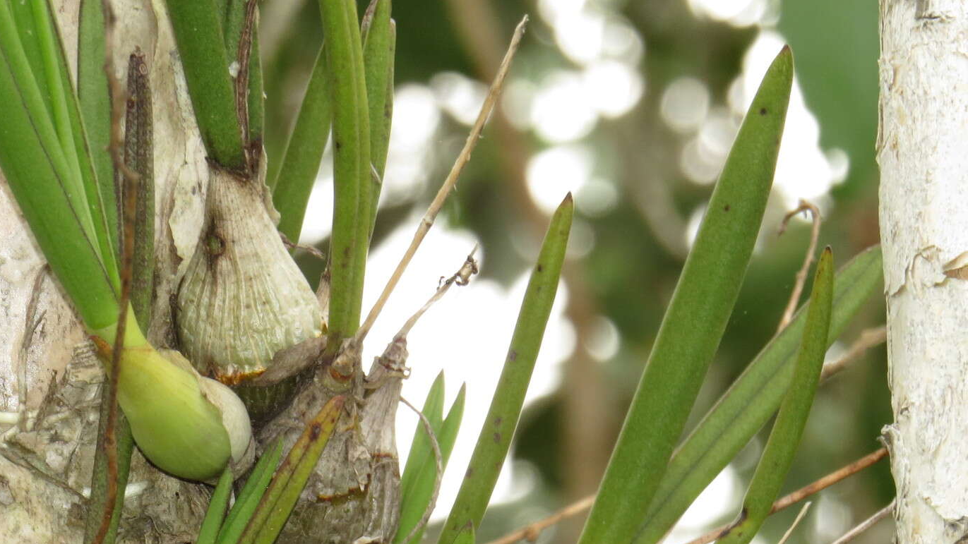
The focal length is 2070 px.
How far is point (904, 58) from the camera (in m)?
0.359
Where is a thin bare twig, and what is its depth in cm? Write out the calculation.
Position in the image: (450, 177)
Edges: (370, 327), (523, 18)
Size in pixels = sqrt((523 - 370)**2 + (327 - 18)**2) = 345 px
Real size ~ 6.4 cm
Distance = focal length * real size / size in pixels = 2070 * 6.4 / 345 = 38.4 cm
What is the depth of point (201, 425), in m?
0.361
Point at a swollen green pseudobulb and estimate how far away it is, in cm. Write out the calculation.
Position in the image: (176, 408)
Edges: (95, 329), (226, 465)
Size in pixels = sqrt((226 - 95)**2 + (465 - 329)**2) = 189 px
Real size ~ 3.3 cm
Distance = focal length * real size / size in pixels = 2070 * 3.3 / 189 = 36.1 cm
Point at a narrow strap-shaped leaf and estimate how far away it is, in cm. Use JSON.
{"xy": [676, 356], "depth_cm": 39.4}
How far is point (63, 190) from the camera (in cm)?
34.6
